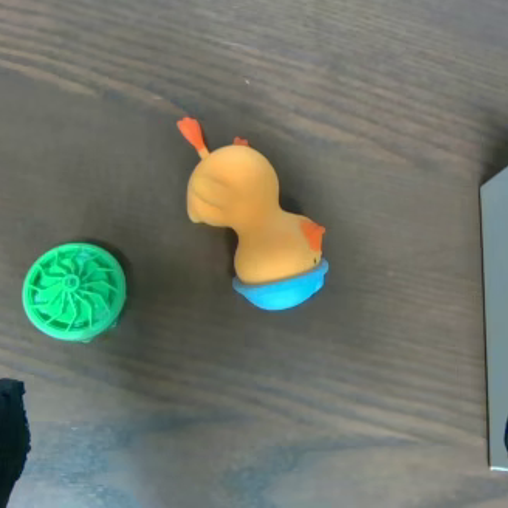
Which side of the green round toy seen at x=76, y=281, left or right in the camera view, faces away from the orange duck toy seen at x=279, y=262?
left
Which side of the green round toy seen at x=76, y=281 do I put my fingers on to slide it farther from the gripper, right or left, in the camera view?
right
